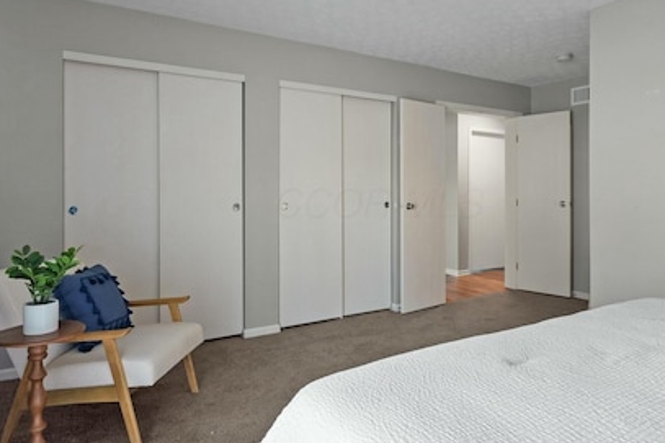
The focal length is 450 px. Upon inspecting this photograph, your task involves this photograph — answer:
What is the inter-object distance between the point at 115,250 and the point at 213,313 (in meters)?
0.84

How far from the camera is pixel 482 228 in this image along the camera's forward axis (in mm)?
6641

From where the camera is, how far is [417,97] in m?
4.51

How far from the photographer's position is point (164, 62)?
11.3 feet

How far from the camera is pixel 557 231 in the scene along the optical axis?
193 inches

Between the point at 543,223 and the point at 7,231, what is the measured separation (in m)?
4.91

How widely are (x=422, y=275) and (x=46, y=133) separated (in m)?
3.30

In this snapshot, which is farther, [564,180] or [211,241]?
[564,180]

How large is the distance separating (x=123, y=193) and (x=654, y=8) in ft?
12.6

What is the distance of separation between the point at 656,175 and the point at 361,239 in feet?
8.08

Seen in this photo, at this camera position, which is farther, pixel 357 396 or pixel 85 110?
pixel 85 110

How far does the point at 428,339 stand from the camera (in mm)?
3583

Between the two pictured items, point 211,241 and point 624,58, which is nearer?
point 624,58

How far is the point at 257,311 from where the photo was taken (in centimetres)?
381

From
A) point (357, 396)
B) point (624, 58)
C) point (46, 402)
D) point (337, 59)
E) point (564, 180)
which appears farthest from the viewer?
point (564, 180)

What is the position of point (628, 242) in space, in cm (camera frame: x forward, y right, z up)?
(293, 206, -15)

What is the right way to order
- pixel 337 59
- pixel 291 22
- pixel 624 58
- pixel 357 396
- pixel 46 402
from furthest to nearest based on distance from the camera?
pixel 337 59
pixel 291 22
pixel 624 58
pixel 46 402
pixel 357 396

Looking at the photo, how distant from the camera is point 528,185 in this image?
17.0 ft

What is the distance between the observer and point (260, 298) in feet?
12.6

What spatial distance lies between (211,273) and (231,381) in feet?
3.30

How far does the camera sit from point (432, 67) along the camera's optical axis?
4575 millimetres

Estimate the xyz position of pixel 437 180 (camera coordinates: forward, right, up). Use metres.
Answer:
(4.62, 1.11, 0.43)

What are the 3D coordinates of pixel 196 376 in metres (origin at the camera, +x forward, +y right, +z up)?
(2.98, -0.83, -0.96)
